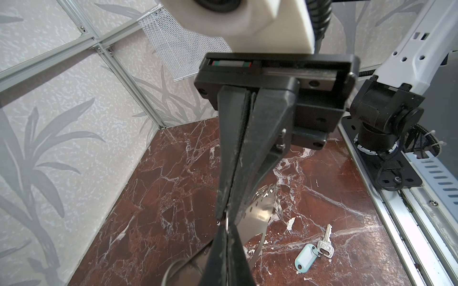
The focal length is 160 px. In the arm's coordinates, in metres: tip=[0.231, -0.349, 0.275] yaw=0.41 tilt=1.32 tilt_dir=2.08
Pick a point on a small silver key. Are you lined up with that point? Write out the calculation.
Small silver key: at (325, 247)
Going straight down, the gripper lands: below the picture
Error right in the picture ~ 0.085 m
Error up in the picture ~ 0.057 m
Picture right, in the arm's axes = (cos(yaw), sin(yaw)) = (cos(0.41), sin(0.41)) = (0.917, 0.399)
Picture up, in the arm's axes = (-sin(yaw), cos(yaw)) = (-0.399, 0.917)
Move = error right * picture right + error up * picture up = 0.085 * (0.917, 0.399) + 0.057 * (-0.399, 0.917) = (0.055, 0.086) m
Target = tip + move = (0.231, -0.349) + (0.055, 0.086) = (0.286, -0.263) m
Distance to move = sqrt(0.055**2 + 0.086**2) = 0.102 m
Lined up (within 0.02 m)? 0.102 >= 0.02, so no
